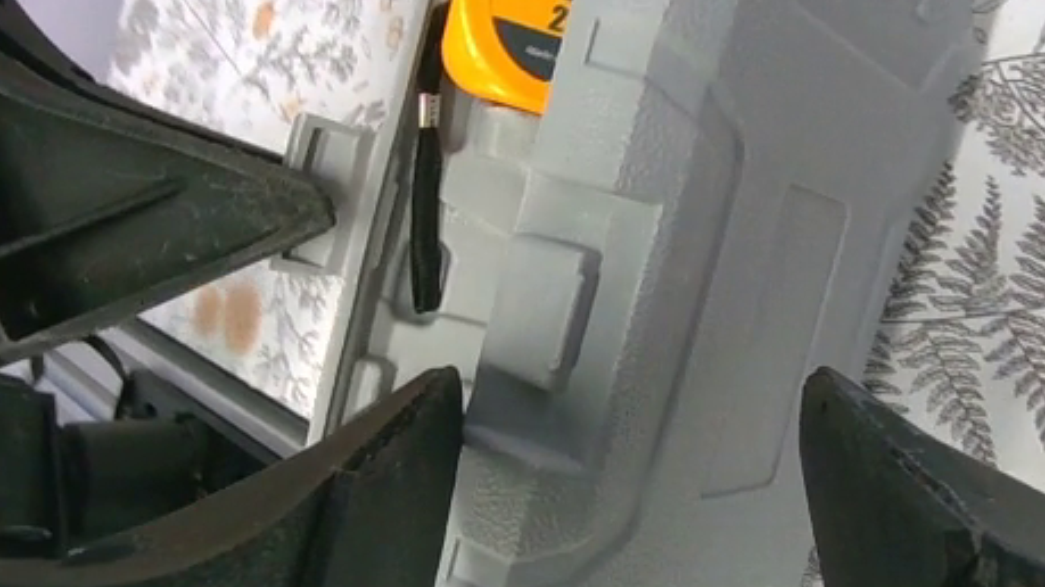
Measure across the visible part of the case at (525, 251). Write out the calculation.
Physical span ≈ 14.0 cm
Edges: (336, 187), (861, 367)
Apparent span = sqrt((861 - 336)^2 + (367 - 187)^2) = 555 px
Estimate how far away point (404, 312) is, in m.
0.236
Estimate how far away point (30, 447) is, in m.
0.385
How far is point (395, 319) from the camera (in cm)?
23.6
